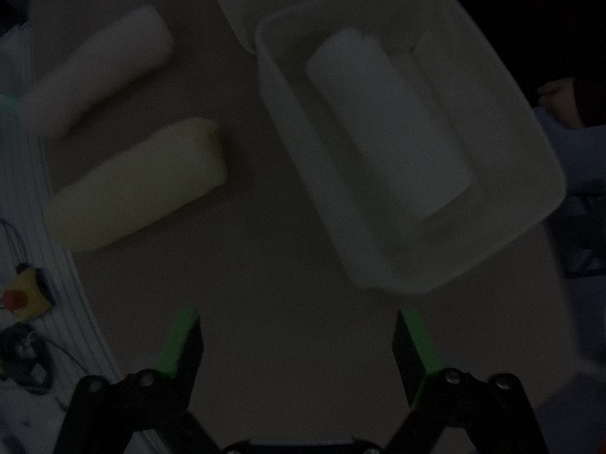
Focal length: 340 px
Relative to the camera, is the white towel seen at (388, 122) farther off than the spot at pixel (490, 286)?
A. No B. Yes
A.
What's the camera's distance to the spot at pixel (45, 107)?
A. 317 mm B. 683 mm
A.
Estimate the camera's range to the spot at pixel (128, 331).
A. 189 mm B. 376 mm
B.
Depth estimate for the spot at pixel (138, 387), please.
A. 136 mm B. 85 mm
B.
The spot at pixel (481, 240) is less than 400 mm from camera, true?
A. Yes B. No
A.
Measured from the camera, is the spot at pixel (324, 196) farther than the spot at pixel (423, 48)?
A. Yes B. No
B.
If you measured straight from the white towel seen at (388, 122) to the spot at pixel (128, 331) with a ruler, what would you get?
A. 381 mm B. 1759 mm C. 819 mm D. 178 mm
A.
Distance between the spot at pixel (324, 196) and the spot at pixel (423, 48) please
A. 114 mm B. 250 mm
B.
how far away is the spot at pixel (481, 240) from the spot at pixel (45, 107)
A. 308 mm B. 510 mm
B.
